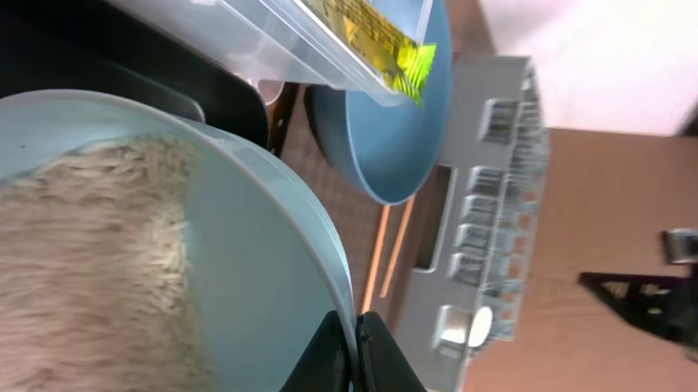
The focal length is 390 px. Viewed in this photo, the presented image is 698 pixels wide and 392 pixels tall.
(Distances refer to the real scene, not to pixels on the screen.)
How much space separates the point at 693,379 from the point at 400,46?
3.649 feet

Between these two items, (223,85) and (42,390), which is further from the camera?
(223,85)

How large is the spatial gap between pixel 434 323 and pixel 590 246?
0.693m

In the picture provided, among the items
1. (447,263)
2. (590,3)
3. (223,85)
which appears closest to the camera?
(223,85)

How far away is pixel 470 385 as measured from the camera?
1084mm

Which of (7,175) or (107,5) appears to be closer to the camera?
(7,175)

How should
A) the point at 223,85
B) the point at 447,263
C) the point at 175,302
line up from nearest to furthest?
1. the point at 175,302
2. the point at 223,85
3. the point at 447,263

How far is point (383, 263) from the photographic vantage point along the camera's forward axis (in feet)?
1.534

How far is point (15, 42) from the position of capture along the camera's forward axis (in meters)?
0.148

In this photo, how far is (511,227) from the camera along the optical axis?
92.4cm

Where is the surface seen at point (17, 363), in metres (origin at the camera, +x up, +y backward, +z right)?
(-0.051, -0.119, -0.102)

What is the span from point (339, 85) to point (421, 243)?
15.31 inches

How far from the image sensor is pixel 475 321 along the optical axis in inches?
19.76

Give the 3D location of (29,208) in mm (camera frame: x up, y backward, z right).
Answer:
(-4, -114, -94)

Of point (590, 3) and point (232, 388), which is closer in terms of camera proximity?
point (232, 388)

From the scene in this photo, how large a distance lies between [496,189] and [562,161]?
26.58 inches

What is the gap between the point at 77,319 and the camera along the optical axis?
12.7 cm

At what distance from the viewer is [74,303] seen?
12.6 centimetres

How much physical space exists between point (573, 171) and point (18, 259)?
1162mm

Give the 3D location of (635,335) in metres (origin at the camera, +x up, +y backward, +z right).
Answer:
(-0.329, -0.918, 0.676)

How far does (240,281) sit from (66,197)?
0.191 feet

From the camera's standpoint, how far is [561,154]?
3.494ft

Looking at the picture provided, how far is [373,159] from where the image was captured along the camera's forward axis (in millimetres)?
387
